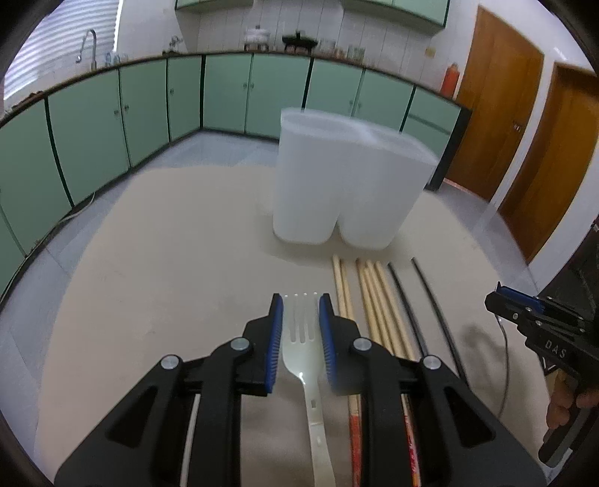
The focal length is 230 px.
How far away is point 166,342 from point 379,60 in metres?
2.309

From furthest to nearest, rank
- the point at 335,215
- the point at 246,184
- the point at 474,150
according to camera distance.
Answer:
1. the point at 474,150
2. the point at 246,184
3. the point at 335,215

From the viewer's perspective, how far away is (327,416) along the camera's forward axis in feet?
0.425

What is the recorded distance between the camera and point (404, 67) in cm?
142.7

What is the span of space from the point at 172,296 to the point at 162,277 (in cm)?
2.6

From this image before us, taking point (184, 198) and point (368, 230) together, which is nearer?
point (368, 230)

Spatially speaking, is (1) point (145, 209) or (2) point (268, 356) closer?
(2) point (268, 356)

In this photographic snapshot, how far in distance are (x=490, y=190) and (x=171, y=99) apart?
10.465ft

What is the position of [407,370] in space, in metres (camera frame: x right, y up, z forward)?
(0.036, -0.043, 0.065)

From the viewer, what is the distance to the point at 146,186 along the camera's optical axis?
28.4cm

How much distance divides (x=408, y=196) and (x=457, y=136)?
1.665 m

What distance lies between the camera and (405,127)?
4.508ft

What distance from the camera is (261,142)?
1764mm

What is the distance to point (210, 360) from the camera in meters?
0.066

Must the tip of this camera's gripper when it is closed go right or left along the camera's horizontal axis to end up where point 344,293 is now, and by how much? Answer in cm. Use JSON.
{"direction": "right", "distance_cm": 4.1}

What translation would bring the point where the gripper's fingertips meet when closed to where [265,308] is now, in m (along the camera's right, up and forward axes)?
(-0.030, -0.018, 0.057)

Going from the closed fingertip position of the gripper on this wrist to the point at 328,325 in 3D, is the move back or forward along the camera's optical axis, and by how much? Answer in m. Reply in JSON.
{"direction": "back", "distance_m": 0.038}

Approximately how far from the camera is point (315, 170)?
179mm

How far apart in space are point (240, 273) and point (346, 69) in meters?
1.638

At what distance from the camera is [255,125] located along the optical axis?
170.8 cm

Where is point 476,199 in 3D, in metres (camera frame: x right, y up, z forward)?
(1.859, 0.494, 1.891)

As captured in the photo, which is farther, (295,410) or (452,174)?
(452,174)

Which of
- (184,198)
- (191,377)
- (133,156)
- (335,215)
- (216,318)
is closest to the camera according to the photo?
(191,377)

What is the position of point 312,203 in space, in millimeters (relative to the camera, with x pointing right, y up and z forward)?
(10, 38, 206)

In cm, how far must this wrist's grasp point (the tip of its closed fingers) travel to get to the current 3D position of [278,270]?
9.2

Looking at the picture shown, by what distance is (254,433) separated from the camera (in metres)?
0.114

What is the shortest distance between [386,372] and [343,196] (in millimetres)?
176
